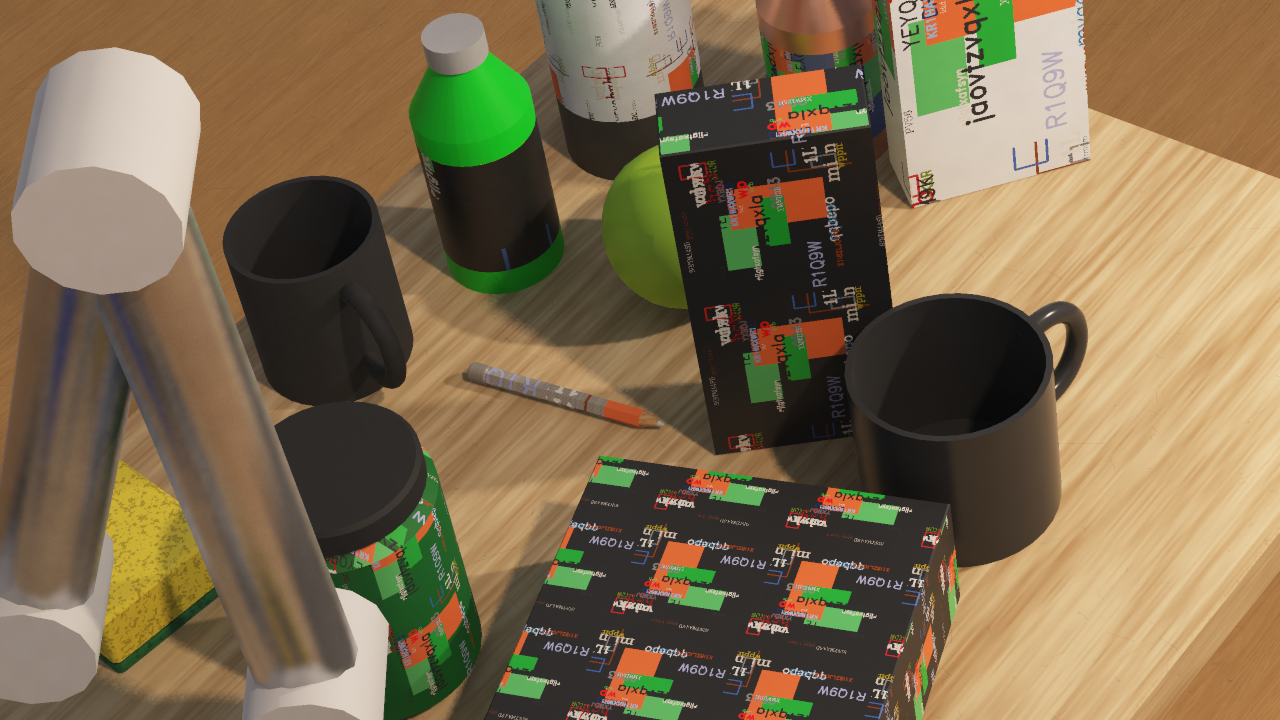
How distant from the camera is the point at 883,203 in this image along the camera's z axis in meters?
1.44

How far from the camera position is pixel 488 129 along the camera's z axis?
1367mm

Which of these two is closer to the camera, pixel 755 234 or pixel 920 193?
pixel 755 234

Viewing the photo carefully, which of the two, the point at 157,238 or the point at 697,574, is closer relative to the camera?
the point at 157,238

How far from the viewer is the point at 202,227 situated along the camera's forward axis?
9.427 ft

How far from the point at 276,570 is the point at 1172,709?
1363mm

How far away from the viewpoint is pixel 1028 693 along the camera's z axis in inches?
47.74

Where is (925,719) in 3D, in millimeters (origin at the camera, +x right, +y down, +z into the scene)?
(120, 151, 1211)

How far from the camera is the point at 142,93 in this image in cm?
93.0

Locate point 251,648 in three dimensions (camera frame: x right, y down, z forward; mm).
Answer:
(-145, 108, 1081)

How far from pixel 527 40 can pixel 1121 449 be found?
178.0 cm

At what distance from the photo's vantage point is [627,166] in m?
1.39

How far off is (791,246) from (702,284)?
43mm

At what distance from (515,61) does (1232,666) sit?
106.7 centimetres

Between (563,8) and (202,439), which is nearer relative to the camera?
(202,439)

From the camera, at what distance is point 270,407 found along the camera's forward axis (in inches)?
55.24

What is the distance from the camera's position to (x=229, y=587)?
1056mm

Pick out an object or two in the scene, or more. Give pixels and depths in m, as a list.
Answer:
- mug (330, 310): 1.356 m
- bottle (483, 162): 1.376 m
